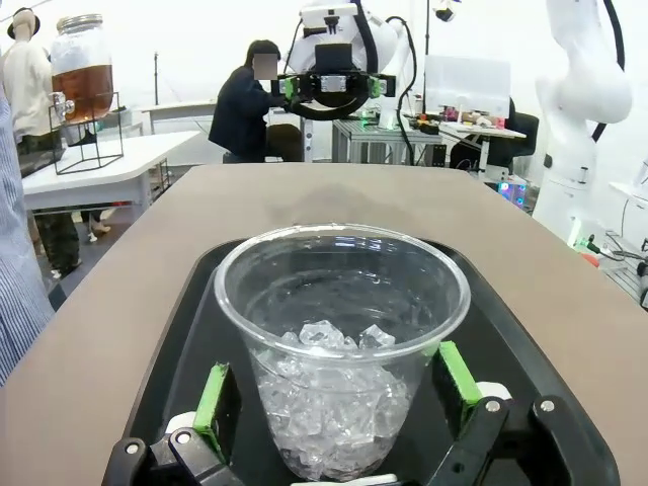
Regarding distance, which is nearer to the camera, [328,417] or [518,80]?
[328,417]

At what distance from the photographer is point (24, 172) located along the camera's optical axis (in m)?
0.685

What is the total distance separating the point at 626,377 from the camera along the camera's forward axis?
222mm

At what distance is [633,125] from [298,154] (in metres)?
2.539

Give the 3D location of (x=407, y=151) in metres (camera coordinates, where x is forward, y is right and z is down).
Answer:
(2.397, 0.517, -0.766)

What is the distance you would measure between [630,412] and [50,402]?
413 mm

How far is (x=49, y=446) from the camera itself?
151mm

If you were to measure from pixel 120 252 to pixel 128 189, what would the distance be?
432mm

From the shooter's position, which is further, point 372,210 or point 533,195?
point 533,195

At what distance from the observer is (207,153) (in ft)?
12.287

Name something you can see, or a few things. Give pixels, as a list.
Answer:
- cup [339,345]

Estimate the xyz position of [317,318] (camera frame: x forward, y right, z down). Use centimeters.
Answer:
(17.2, -0.7, 2.7)

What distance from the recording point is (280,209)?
499 mm

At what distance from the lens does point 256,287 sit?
146 mm

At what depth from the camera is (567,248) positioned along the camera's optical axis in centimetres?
43.7

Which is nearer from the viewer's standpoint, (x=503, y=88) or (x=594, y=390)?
(x=594, y=390)

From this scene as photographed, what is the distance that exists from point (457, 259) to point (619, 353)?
0.187m

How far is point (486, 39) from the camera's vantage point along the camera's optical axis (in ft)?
10.967
